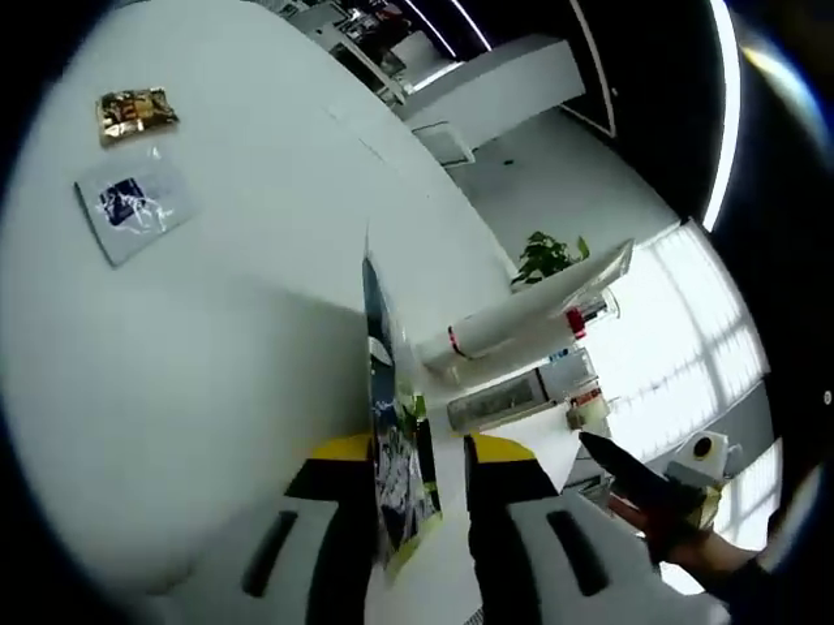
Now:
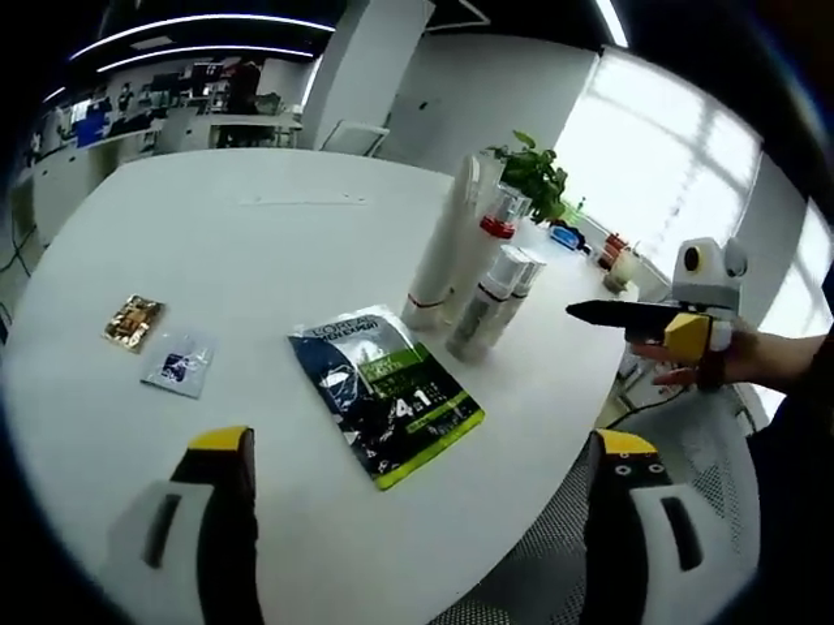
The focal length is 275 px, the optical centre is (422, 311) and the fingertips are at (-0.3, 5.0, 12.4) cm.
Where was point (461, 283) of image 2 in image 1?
[503, 353]
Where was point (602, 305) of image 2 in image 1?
[613, 449]
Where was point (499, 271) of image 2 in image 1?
[563, 370]
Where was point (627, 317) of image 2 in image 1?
[623, 469]
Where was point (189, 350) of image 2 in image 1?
[156, 193]
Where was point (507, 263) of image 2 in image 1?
[577, 367]
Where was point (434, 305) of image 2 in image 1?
[465, 356]
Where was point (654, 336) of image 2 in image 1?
[632, 498]
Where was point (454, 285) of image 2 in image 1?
[495, 349]
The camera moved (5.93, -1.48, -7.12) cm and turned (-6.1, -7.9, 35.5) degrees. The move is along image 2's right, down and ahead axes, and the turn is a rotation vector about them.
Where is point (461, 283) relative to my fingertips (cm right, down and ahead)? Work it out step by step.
Match in image 1: (503, 353)
Lens distortion: small
Without the rotation = (503, 353) rotated by (6.1, 7.9, -35.5) degrees = (545, 257)
Parallax in x = 545 - 461 = 84 px
Pixels from centre = 545 - 422 = 123 px
Depth = (focal length × move right - pixels from centre × move ahead) / parallax = (275 × 5.93 - 123 × (-7.12)) / 84 = (1630.75 - (-875.76)) / 84 = 2506.51 / 84 = 29.8 cm
Right of the camera = (x - centre x) × depth / focal length = (461 - 422) × 29.8 / 275 = 4.2 cm
Down from the camera = (y - centre y) × depth / focal length = (283 - 311) × 29.8 / 275 = -3.0 cm
From the fingertips = (right, down, depth) - fingertips = (4.2, -3.0, 29.8) - (-0.3, 5.0, 12.4) = (4.5, -8.0, 17.4) cm
Is that point where the fingertips would close? no
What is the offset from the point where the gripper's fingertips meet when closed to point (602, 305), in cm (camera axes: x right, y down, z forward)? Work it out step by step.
Match in image 1: (613, 449)
Lens distortion: too large to triangulate
Depth by eye ≈ 24.8 cm
Right of the camera ≈ 19.2 cm
Down from the camera ≈ -0.6 cm
From the fingertips = (right, down, depth) - fingertips = (19.2, -0.6, 24.8) - (-0.3, 5.0, 12.4) = (19.5, -5.6, 12.4) cm
Is that point where the fingertips would close? no
